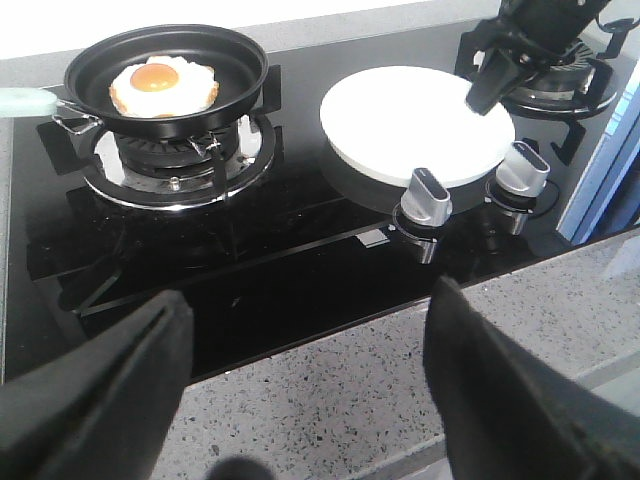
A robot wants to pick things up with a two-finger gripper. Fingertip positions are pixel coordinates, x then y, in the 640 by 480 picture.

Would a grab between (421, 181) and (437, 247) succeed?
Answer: Yes

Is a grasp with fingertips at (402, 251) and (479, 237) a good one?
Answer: No

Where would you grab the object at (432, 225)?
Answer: [[396, 180], [443, 251]]

